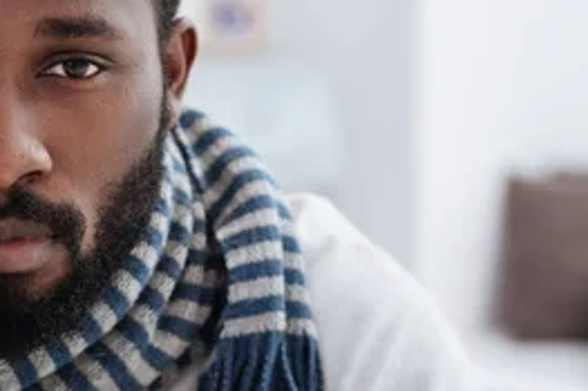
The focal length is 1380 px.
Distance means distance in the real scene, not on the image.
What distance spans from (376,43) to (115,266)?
247cm

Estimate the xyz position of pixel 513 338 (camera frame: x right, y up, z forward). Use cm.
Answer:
(50, -33, 326)

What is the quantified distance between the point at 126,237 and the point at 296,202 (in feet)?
0.91

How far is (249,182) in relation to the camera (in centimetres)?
117

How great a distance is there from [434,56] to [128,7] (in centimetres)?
239

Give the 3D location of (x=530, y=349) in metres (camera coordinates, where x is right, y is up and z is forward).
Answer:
(0.53, -0.35, 3.18)

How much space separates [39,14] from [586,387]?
6.87 ft

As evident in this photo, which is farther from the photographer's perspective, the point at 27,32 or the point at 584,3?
the point at 584,3

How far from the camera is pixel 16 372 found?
1.00m

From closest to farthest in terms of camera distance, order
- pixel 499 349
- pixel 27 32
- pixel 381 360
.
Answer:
1. pixel 27 32
2. pixel 381 360
3. pixel 499 349

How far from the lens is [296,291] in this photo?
3.67 ft

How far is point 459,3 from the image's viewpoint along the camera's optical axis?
11.0 feet

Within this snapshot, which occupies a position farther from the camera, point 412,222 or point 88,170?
point 412,222

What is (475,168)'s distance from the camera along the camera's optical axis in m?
3.44

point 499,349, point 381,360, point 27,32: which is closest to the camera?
point 27,32

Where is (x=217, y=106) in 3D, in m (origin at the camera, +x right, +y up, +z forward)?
(-0.18, 0.21, 3.30)

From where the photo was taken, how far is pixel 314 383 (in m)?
1.09

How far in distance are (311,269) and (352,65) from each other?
93.9 inches

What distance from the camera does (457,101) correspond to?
340cm

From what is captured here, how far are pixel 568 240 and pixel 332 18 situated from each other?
849mm

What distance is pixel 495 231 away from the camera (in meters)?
3.43

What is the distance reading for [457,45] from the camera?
338cm

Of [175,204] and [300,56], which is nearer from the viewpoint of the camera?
[175,204]
